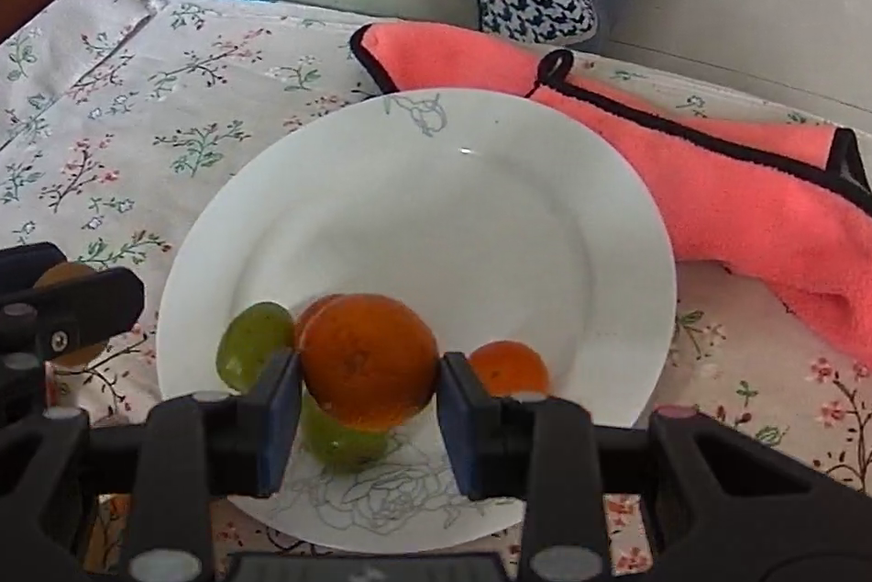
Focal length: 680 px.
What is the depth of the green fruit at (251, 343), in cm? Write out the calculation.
Real span ≈ 3.5 cm
Edges: (220, 377), (284, 309)
Apparent span = √((284 − 220)² + (377 − 309)²) = 93 px
Distance = focal length × real span / apparent span = 680 × 3.5 / 93 = 25.6 cm
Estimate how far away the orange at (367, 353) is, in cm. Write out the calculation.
Real span ≈ 2.9 cm
Edges: (367, 294), (367, 430)
Apparent span = 430 − 294 = 136 px
Distance = focal length × real span / apparent span = 680 × 2.9 / 136 = 14.5 cm
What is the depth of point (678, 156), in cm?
23.7
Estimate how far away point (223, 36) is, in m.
0.445
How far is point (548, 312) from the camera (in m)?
0.241
